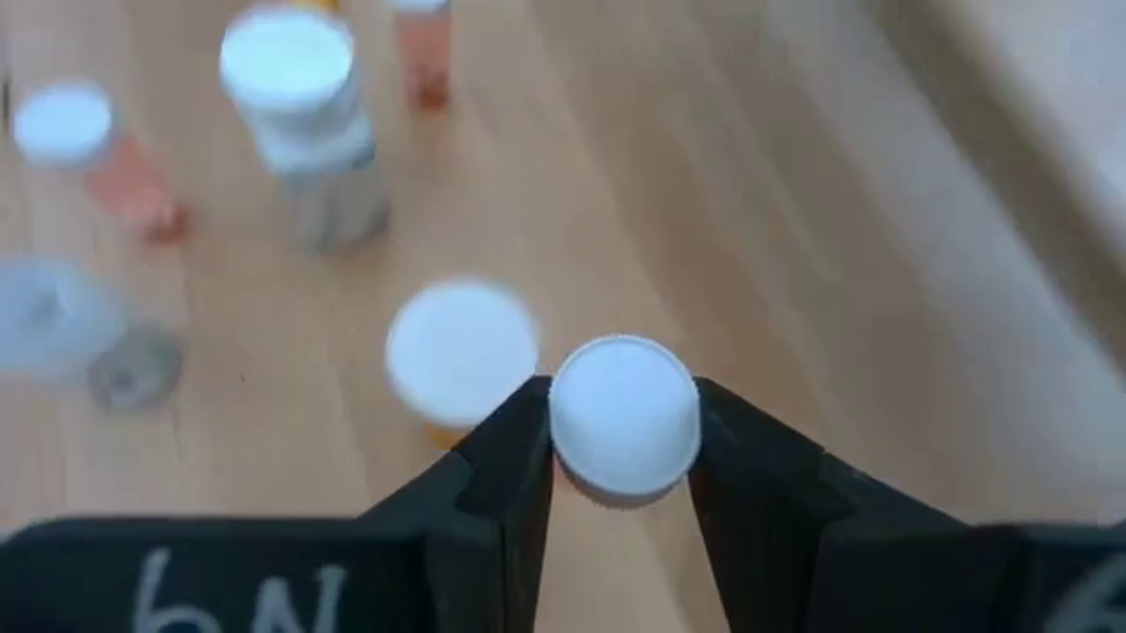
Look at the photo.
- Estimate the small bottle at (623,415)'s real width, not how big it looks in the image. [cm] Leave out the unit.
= 2.5
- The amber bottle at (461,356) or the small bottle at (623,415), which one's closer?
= small bottle
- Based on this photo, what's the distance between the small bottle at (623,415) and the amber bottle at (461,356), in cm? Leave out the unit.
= 8.7
